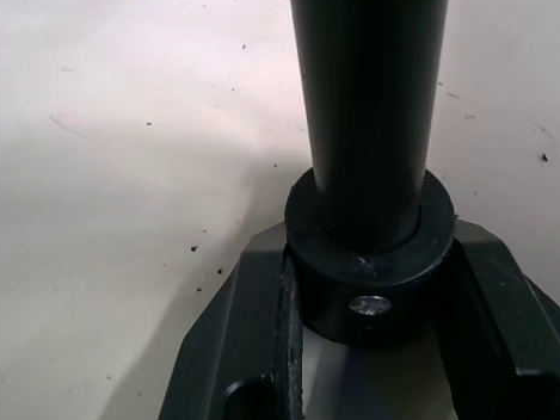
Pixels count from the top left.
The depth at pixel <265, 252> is 7.9 cm.
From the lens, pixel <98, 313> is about 10.1 cm away.
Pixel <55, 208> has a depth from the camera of 11.8 cm.
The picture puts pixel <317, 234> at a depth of 7.8 cm.
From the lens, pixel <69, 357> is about 9.6 cm away.
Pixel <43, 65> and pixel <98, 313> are 9.2 cm apart.
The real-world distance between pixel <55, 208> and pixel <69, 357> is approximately 3.8 cm.
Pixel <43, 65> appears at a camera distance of 15.2 cm.
